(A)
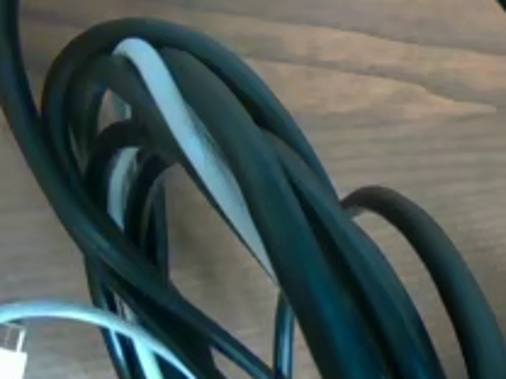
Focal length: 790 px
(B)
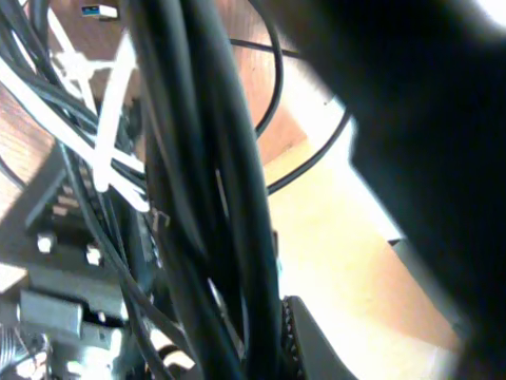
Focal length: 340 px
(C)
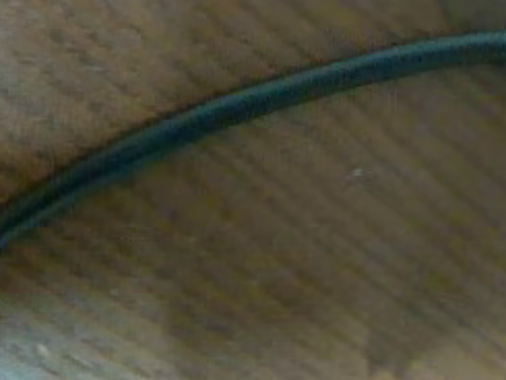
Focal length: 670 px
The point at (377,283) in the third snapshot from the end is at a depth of 8.0 centimeters.
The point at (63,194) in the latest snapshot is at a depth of 8.9 centimeters.
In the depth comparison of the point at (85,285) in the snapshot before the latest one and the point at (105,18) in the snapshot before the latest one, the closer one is the point at (85,285) in the snapshot before the latest one.
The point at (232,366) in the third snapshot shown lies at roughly 10.6 centimeters from the camera.
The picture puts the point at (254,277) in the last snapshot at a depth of 10.3 centimeters.
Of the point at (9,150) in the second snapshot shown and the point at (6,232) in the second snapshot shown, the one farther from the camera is the point at (9,150) in the second snapshot shown.
